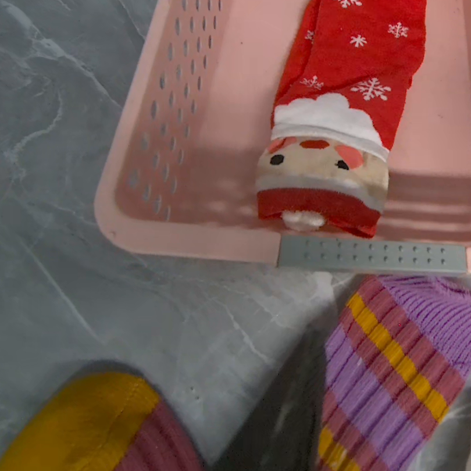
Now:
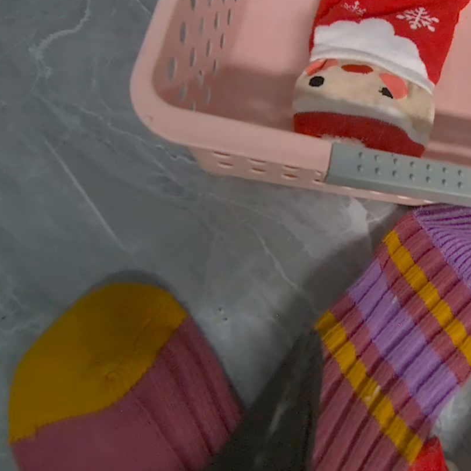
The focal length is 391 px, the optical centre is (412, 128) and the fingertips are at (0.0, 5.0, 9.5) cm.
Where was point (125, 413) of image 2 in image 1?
out of view
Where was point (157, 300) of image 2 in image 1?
[130, 387]
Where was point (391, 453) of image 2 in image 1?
out of view
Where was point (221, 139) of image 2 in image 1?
[178, 244]
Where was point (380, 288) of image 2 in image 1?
[345, 351]
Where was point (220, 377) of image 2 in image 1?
[193, 457]
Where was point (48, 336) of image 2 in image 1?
[25, 434]
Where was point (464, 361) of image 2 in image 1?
[429, 415]
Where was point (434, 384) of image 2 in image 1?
[400, 441]
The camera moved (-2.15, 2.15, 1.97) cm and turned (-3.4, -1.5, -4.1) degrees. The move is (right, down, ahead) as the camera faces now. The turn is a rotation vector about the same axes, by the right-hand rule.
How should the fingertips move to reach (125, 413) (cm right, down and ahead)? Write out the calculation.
In image 1: out of view, so can't triangulate
Depth by eye ≈ 14.7 cm
Right of the camera ≈ -10.8 cm
Down from the camera ≈ 10.1 cm
Offset = (right, down, depth) − fingertips = (-10.8, 10.1, 14.7) − (0.0, 5.0, 9.5) = (-10.8, 5.1, 5.2) cm
Would the fingertips close on that exact spot? no
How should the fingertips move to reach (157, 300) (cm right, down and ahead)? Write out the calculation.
In image 1: (130, 387)
Lens distortion: small, but non-square pixels can throw off triangulation
Depth by eye ≈ 16.7 cm
Right of the camera ≈ -10.9 cm
Down from the camera ≈ 6.9 cm
Offset = (right, down, depth) − fingertips = (-10.9, 6.9, 16.7) − (0.0, 5.0, 9.5) = (-10.9, 1.9, 7.2) cm
Would the fingertips close on that exact spot? no
